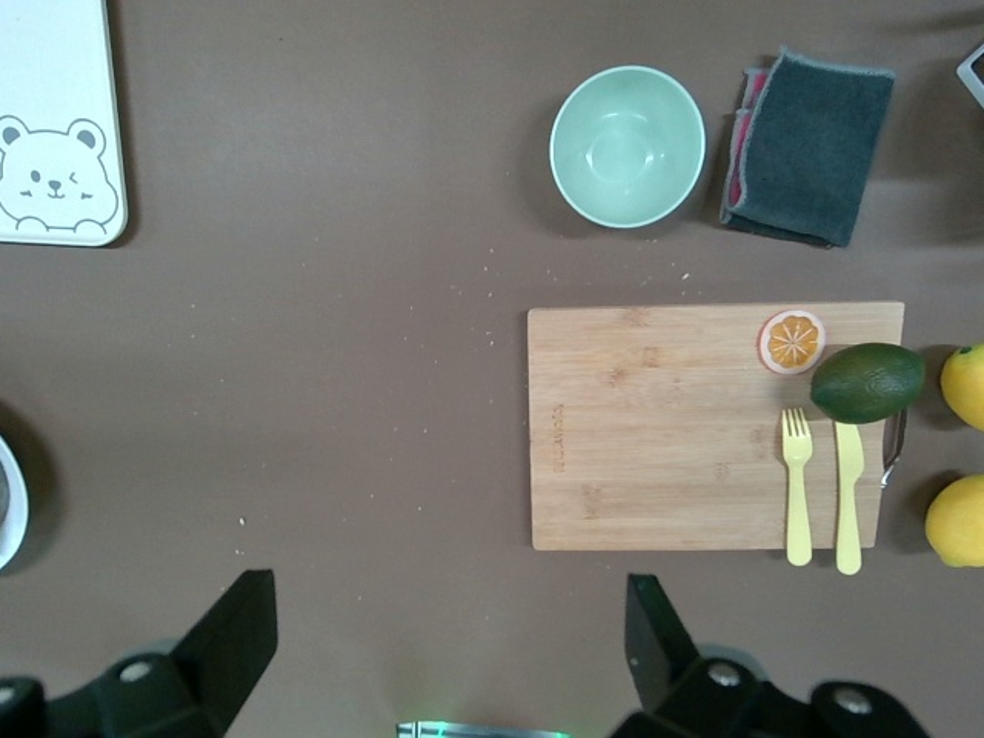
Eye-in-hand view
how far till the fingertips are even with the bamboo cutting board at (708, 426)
About 14.9 inches along the axis.
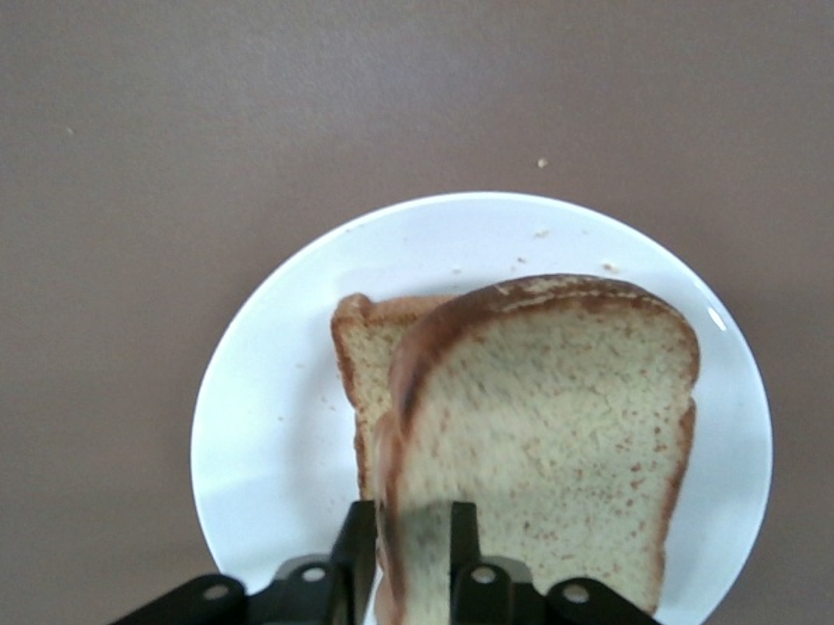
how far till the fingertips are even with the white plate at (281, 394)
About 1.7 inches along the axis.
